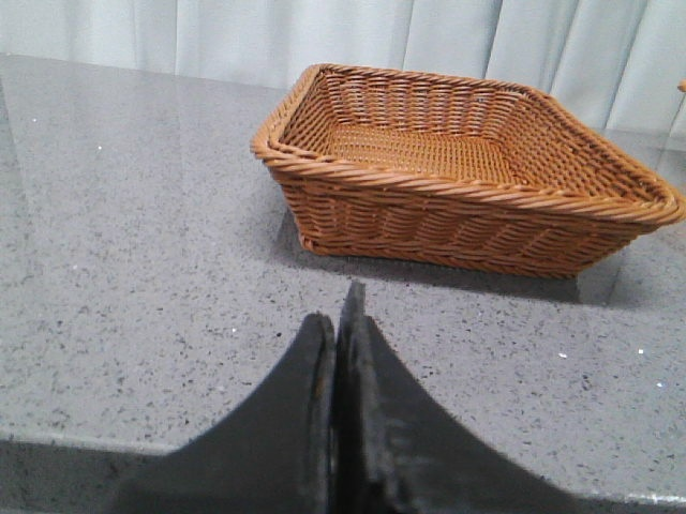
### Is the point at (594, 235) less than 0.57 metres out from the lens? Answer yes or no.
yes

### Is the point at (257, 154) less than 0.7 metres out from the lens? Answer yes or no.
yes

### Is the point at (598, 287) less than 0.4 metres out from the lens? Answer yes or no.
yes

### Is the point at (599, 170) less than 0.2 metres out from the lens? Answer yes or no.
no

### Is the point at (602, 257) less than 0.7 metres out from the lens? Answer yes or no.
yes

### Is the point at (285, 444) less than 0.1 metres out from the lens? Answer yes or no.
yes

